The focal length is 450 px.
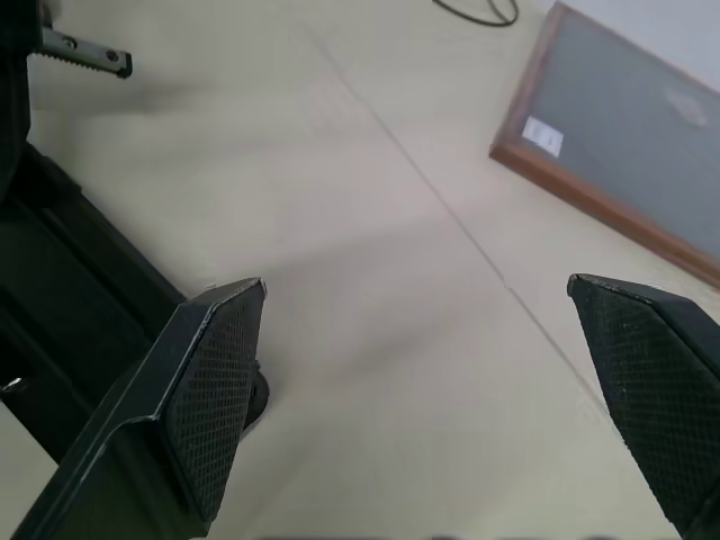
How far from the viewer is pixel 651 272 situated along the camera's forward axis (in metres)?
0.38

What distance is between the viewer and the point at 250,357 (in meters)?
0.09

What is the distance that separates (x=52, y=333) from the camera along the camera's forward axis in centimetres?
20.3

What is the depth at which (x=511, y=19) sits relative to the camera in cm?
59.2

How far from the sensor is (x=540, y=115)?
444 millimetres

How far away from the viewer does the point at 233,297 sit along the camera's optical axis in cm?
8.2

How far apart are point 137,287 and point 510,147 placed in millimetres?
323

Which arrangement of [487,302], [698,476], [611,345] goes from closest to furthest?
[698,476] < [611,345] < [487,302]

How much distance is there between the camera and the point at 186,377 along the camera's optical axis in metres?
0.06

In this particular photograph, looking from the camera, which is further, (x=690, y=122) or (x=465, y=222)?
(x=690, y=122)

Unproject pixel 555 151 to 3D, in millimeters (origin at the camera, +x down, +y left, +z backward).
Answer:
(-110, -186, -415)

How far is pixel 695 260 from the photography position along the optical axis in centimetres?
39.8

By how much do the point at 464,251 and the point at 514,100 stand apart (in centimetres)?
21.4

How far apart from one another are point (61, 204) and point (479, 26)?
1.686 feet

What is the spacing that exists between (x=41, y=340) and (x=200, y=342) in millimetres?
179

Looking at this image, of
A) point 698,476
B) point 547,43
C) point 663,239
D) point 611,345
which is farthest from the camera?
point 547,43

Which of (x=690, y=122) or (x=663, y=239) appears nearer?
(x=663, y=239)

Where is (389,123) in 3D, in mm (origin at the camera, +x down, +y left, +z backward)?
(-126, -29, -385)

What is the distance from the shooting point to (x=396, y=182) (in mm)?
343

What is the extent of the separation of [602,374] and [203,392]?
3.04 inches

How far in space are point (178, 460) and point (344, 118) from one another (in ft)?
1.13

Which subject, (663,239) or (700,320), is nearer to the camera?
(700,320)

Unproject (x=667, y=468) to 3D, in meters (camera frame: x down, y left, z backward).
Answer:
(0.032, -0.050, -0.070)
